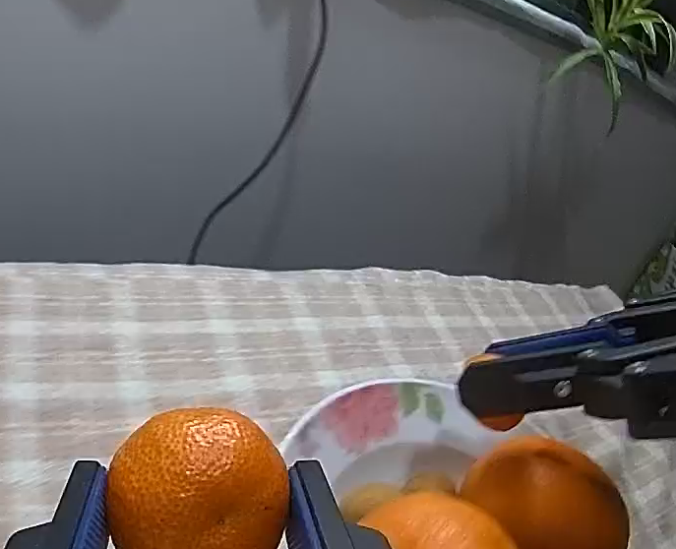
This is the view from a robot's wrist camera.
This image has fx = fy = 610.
- depth to the mandarin located at 199,501 (centimetres): 10.0
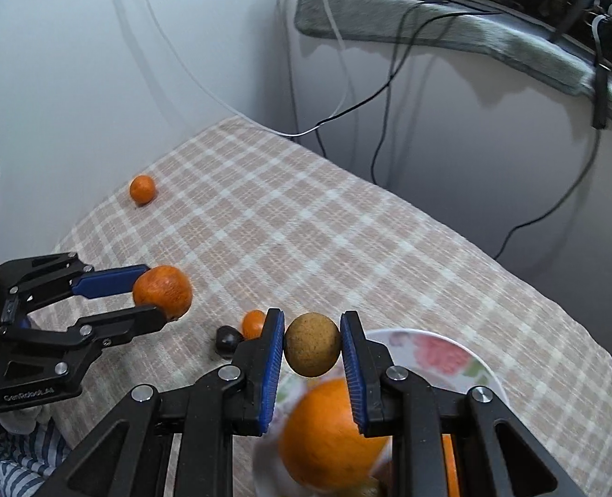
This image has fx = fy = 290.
- depth to the surface at 475,337 (centimetres): 20.8
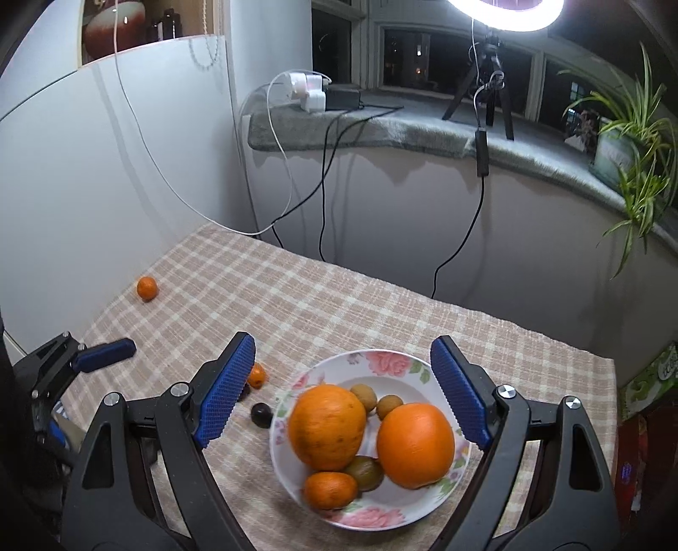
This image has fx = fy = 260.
- depth to the checked tablecloth located at 339,297 (centimetres): 35.3
